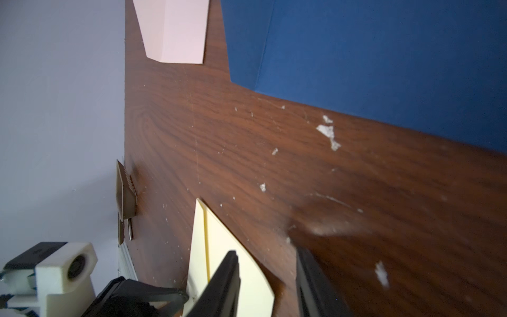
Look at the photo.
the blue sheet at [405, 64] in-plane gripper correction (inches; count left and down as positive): -2.1, -3.5
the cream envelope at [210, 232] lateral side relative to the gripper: left
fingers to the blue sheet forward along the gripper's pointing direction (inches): 0.4
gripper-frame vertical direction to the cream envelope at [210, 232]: down
